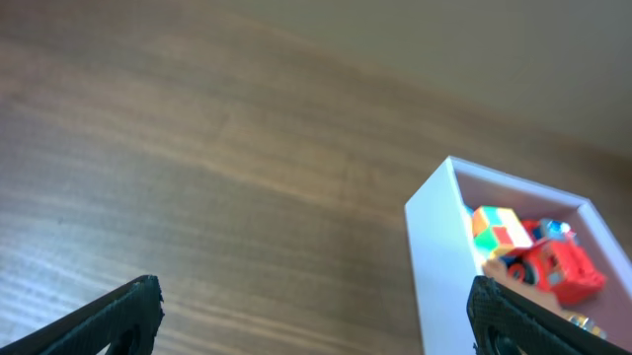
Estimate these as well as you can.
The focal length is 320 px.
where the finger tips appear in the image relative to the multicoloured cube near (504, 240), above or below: Below.
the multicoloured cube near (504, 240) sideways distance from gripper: Right 202 mm.
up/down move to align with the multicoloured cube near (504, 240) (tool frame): Down 139 mm.
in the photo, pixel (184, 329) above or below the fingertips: Below.
